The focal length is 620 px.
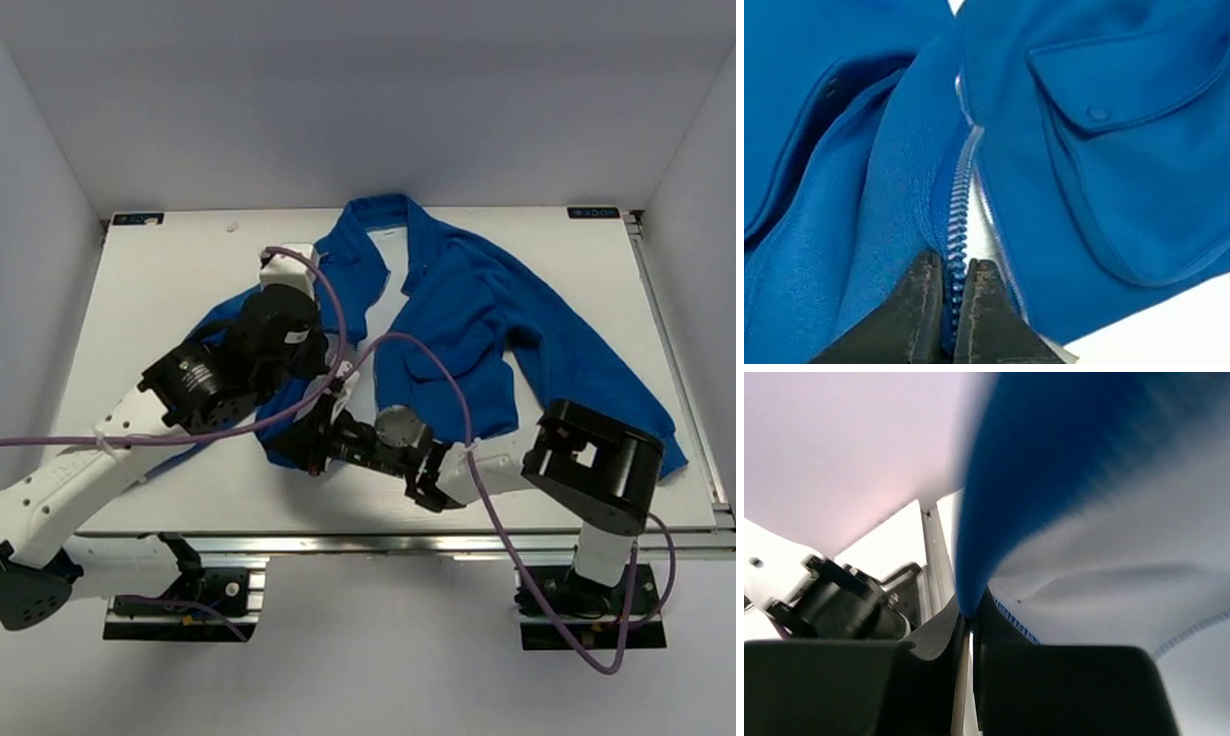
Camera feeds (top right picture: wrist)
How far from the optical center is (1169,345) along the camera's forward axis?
0.454 m

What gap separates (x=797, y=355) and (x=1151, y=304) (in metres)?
0.266

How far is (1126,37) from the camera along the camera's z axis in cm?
45.4

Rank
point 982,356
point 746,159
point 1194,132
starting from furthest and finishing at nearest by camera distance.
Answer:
1. point 1194,132
2. point 746,159
3. point 982,356

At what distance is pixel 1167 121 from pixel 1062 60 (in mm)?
84

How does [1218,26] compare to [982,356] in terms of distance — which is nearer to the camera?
[982,356]

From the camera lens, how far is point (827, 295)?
11.17 inches

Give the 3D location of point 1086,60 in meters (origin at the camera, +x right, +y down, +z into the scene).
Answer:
(0.070, -0.085, 0.442)

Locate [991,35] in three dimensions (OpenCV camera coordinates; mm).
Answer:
(3, -100, 430)

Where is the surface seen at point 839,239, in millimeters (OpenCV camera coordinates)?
(-68, 27, 286)

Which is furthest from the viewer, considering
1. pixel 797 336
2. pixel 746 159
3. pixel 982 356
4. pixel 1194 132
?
pixel 1194 132

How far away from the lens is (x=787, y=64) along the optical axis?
0.392 meters

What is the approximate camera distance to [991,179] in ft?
1.359

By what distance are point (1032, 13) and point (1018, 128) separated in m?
0.084

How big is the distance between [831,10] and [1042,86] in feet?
0.484

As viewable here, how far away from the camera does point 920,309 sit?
106mm

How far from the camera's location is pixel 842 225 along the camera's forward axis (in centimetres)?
28.7

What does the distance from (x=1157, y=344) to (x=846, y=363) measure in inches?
16.06

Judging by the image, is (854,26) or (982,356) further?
(854,26)

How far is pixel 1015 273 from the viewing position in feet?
1.355

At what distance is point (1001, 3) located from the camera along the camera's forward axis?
434mm

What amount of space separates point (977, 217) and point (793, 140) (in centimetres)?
12.8

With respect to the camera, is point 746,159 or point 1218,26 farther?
point 1218,26
